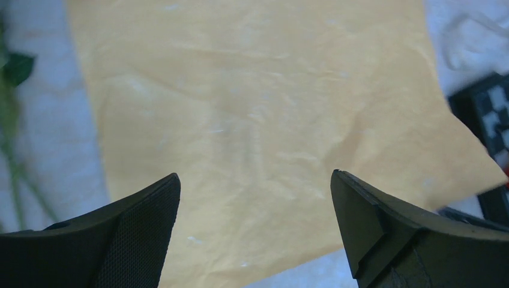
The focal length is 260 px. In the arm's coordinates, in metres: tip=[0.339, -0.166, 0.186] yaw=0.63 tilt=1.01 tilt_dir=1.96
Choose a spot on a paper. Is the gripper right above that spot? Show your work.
Paper: pixel (257, 94)
Spot straight below the gripper: (207, 172)
Error right in the image ≈ 0.058 m
Error up in the image ≈ 0.099 m
Image right, in the arm's axes = (cos(yaw), sin(yaw)) = (cos(0.63), sin(0.63)) = (0.808, 0.589)
Image up, in the arm's axes = (-sin(yaw), cos(yaw)) = (-0.589, 0.808)
Move = error right * image right + error up * image up = 0.058 * (0.808, 0.589) + 0.099 * (-0.589, 0.808) = (-0.011, 0.114) m
Target = tip + move = (0.339, -0.166) + (-0.011, 0.114) = (0.328, -0.052) m
Length of the move = sqrt((-0.011)^2 + 0.114^2) = 0.115 m
Lined up (within 0.02 m)? 0.115 >= 0.02, so no
